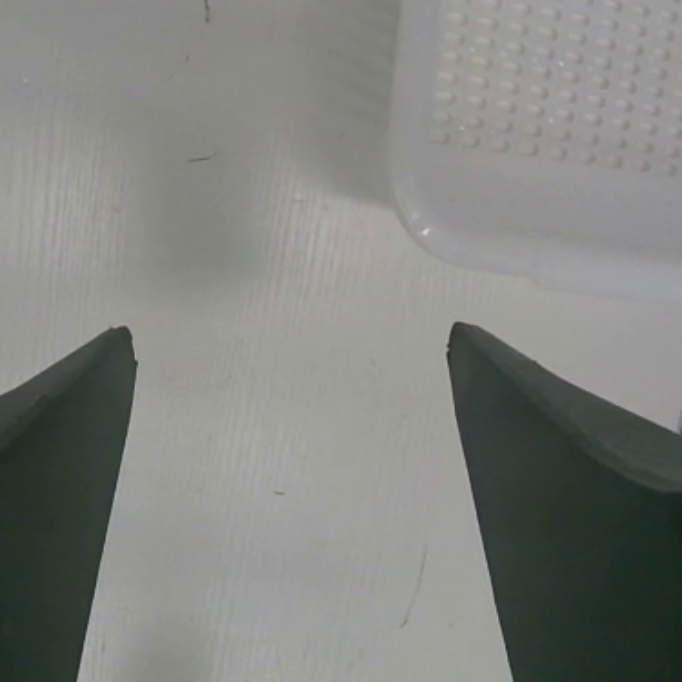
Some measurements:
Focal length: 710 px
(1) Which side would I find the white basket at pixel 635,110 on relative to my fingers, left or right?
Solution: right
(2) I need the approach-axis distance from the fingertips to the white basket at pixel 635,110. I need it in m. Number only.
Solution: 0.204
